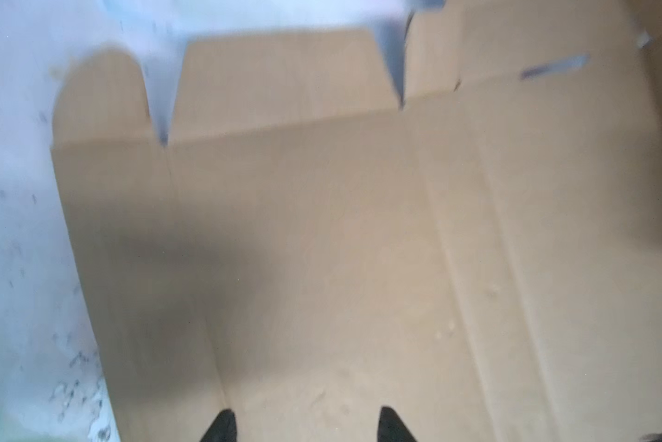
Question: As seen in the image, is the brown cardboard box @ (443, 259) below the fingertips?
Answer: no

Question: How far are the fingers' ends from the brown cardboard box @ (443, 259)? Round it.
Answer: 0.15 metres

